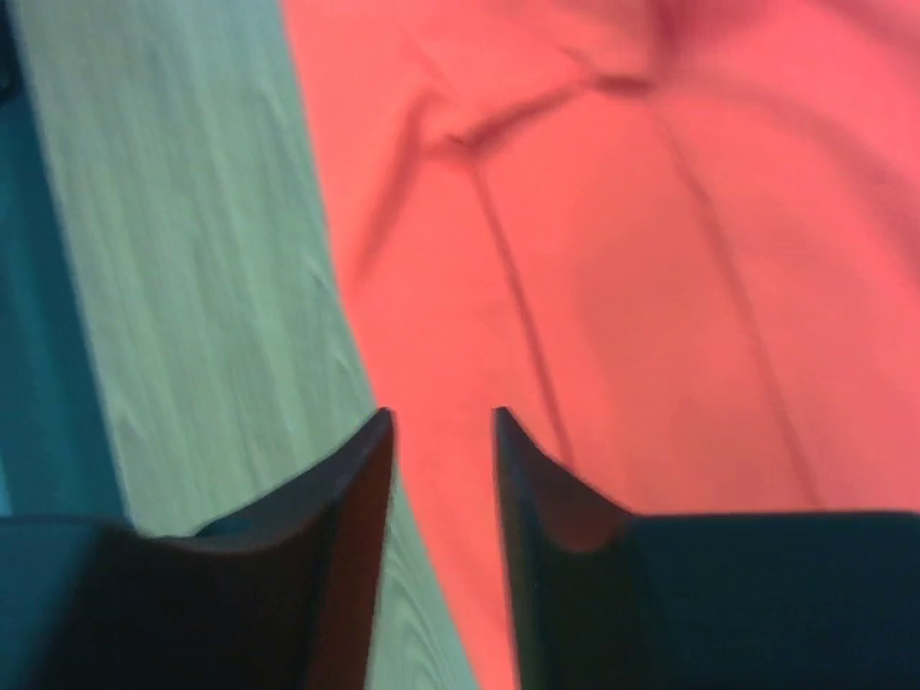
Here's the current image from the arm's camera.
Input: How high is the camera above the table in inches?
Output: The camera is at 9.2 in.
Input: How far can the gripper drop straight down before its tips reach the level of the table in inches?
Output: The tips are 3.9 in up.
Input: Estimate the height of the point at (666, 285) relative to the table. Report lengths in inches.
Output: Its height is 0.0 in.
